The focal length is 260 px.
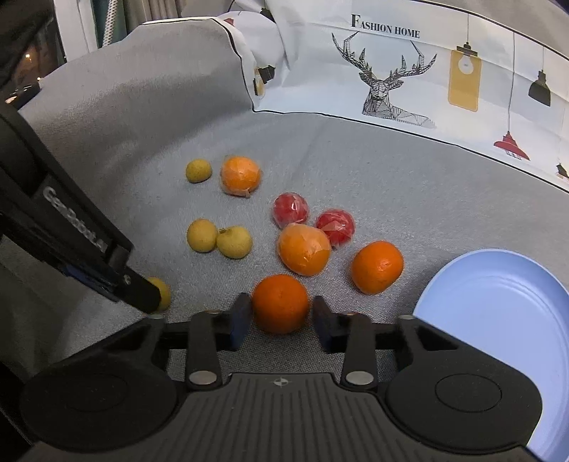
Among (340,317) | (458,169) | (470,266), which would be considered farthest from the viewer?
(458,169)

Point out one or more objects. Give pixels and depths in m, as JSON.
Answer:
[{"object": "light blue plate", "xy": [498, 320], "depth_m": 0.148}, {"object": "printed deer cloth", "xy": [391, 71], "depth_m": 0.379}, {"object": "orange", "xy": [280, 303], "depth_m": 0.135}]

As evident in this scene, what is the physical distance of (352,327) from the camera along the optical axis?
0.281ft

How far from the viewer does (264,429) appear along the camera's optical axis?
4.2 centimetres

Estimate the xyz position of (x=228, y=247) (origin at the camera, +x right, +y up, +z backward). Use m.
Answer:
(-0.042, -0.007, -0.200)

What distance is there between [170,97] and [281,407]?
31.2 cm

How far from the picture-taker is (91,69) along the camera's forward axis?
0.177m

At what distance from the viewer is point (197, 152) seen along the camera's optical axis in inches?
12.50

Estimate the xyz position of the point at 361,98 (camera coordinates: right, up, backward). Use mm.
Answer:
(137, 245, -404)

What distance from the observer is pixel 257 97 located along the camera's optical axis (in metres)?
0.405

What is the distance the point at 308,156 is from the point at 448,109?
0.293 m

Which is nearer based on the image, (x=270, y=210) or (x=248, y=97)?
(x=270, y=210)

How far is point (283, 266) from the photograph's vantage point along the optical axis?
203 millimetres

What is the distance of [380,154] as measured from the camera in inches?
11.77

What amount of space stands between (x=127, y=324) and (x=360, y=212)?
8.75 inches

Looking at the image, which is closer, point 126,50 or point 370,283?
point 370,283

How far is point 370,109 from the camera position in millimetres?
388

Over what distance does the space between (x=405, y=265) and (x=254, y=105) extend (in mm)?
353
